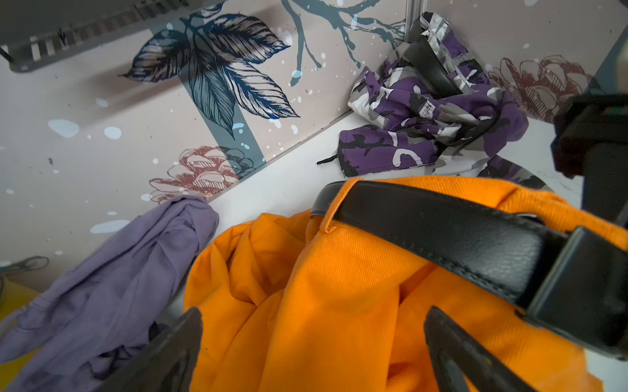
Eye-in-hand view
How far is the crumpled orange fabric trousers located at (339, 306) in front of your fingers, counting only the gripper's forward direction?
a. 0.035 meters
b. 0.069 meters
a
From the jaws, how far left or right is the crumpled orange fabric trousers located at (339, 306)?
Right 0.018 meters.
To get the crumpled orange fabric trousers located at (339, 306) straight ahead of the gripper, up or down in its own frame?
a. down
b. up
a
